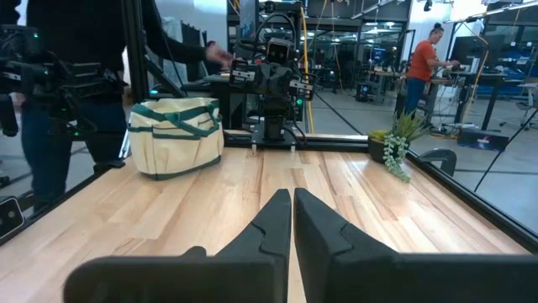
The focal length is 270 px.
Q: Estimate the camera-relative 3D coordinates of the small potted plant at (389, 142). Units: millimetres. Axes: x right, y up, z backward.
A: (296, 25, -655)
